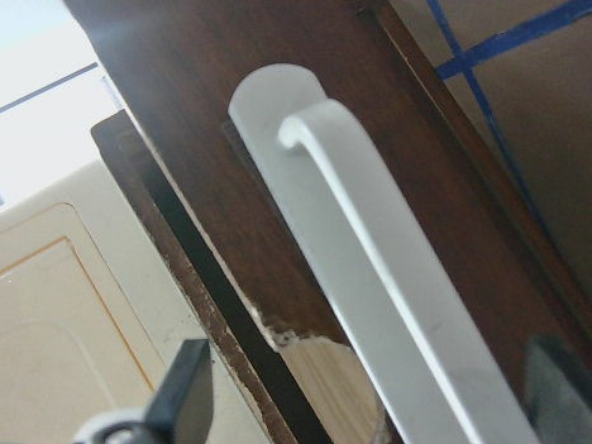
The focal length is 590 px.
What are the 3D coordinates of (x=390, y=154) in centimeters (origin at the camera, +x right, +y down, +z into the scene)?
(3.1, -2.2, 19.4)

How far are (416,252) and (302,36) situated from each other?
99 mm

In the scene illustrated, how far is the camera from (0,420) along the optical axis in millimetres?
327

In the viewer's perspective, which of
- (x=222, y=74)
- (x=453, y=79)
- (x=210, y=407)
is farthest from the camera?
(x=453, y=79)

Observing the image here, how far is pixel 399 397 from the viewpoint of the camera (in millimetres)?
132

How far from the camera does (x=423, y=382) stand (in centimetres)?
13.0

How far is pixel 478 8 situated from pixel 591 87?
0.248 ft

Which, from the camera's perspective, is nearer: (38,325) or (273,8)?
(273,8)

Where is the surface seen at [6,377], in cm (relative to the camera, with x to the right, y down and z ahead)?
(-15.6, 8.4, 33.0)

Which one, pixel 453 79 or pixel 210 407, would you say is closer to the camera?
pixel 210 407

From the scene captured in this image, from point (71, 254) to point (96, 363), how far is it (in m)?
0.063

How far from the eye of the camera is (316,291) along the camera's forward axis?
17.6 cm

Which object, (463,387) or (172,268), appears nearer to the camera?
(463,387)

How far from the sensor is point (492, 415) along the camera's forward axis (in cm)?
11.3

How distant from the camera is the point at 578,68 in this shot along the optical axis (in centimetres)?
26.6

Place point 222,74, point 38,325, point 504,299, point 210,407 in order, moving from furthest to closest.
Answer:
1. point 38,325
2. point 504,299
3. point 222,74
4. point 210,407

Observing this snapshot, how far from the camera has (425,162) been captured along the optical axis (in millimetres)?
201

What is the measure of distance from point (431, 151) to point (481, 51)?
0.501 feet

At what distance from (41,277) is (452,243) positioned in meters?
0.239

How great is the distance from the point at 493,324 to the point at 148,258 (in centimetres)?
20.6

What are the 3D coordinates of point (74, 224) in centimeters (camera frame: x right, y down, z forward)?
(-12.7, 0.1, 34.7)

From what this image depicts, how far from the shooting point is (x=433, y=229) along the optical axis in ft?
0.675

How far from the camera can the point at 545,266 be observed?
362mm
